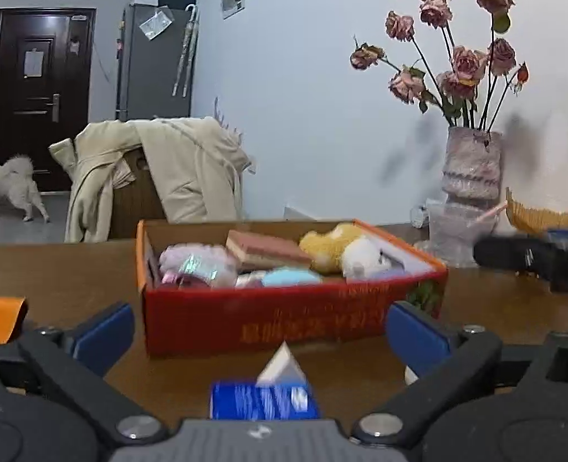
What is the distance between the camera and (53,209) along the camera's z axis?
3494mm

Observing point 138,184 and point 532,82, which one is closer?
point 532,82

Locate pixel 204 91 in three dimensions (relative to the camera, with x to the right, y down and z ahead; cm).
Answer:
(-54.4, -96.2, 271.4)

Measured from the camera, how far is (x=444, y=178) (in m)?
0.867

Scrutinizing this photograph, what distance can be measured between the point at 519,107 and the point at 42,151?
14.982 ft

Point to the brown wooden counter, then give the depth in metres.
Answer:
[513,306], 0.518 metres

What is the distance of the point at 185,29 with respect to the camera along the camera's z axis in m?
2.817

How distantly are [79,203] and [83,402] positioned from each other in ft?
3.643

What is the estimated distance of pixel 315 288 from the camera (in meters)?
0.384

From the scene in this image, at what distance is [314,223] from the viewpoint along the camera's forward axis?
24.51 inches

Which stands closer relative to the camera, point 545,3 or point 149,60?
point 545,3

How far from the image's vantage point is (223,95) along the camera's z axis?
2.406 m

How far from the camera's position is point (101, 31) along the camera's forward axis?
3.914m

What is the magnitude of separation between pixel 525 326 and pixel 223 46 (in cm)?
240.0

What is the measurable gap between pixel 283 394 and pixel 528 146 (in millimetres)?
789

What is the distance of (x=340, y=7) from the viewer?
52.37 inches

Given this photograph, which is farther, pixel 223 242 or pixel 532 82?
pixel 532 82

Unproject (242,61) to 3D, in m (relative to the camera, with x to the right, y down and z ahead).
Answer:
(-0.219, -0.921, 2.125)
